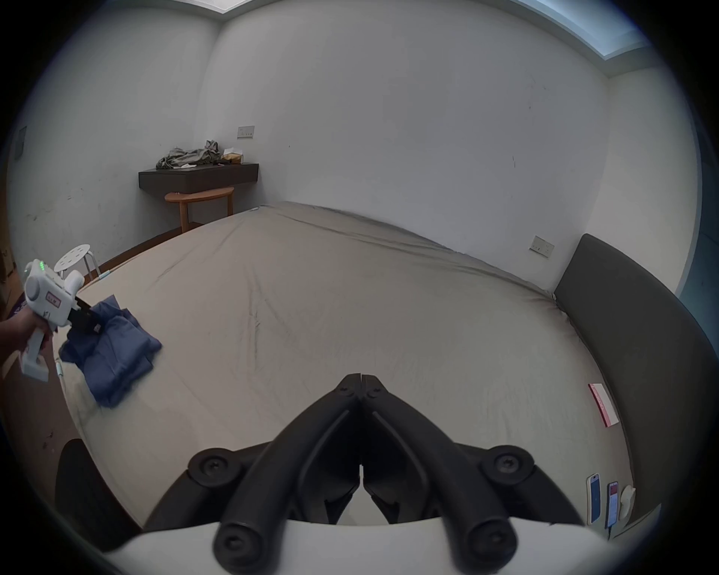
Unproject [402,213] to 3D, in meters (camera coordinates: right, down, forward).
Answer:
(0.256, -0.443, 1.207)

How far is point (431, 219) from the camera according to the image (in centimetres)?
116.9

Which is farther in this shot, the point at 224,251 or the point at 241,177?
the point at 241,177

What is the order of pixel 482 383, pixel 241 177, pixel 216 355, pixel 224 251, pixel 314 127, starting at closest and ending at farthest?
pixel 216 355 < pixel 482 383 < pixel 224 251 < pixel 314 127 < pixel 241 177

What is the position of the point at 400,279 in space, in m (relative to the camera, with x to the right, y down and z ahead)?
(0.146, -0.031, 0.741)

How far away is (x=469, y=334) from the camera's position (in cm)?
56.0

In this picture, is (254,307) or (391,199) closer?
(254,307)

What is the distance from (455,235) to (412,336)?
2.966 feet

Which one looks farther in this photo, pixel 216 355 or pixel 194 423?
pixel 216 355

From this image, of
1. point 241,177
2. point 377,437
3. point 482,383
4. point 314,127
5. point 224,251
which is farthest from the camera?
point 241,177

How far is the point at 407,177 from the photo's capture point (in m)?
1.093

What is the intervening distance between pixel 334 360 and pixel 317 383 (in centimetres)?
6.5

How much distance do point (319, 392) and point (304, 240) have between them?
2.146 ft

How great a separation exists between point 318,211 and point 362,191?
11.53 inches

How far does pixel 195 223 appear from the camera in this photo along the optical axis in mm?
1699

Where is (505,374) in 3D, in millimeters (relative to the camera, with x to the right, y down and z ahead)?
(384, 227, 444)

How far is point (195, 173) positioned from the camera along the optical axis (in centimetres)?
84.3

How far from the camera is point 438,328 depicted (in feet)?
1.829

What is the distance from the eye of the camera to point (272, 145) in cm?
119.6

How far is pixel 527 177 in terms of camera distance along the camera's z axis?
2.815 ft

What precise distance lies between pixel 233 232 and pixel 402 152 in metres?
0.968

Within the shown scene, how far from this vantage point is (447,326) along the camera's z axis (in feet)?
1.871

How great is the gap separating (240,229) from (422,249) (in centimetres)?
87.8
